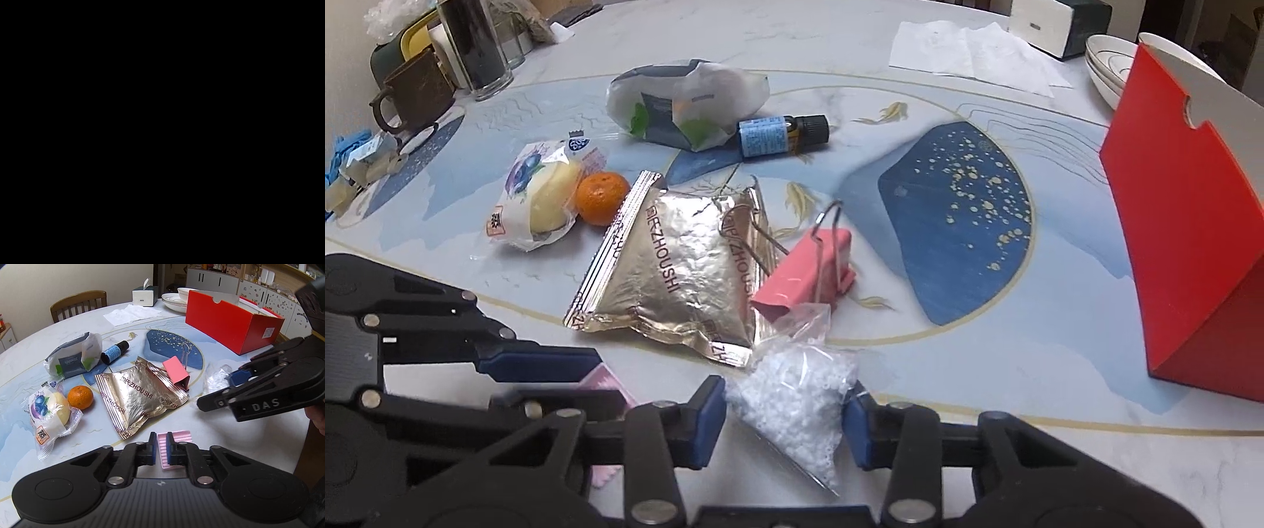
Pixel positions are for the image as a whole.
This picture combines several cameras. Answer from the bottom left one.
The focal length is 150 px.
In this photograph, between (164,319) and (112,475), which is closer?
(112,475)

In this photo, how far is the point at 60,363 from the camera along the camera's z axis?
221mm

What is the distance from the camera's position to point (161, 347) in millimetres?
315

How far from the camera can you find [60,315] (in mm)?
861

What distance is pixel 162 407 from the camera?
0.647ft

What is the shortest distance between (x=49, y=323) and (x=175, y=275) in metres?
2.504

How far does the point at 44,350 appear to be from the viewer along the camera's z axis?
318mm

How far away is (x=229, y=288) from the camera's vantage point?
1.553m

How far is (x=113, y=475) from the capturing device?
63 mm

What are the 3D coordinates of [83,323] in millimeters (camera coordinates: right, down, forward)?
(-266, -265, 429)

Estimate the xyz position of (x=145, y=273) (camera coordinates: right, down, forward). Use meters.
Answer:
(-0.137, -1.145, 1.030)

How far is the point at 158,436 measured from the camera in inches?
6.28

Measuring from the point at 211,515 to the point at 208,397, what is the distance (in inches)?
5.18

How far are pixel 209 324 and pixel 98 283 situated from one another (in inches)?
43.53

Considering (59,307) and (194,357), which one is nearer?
(194,357)

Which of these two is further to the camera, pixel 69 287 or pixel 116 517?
pixel 69 287

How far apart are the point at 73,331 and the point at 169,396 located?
39.1 centimetres
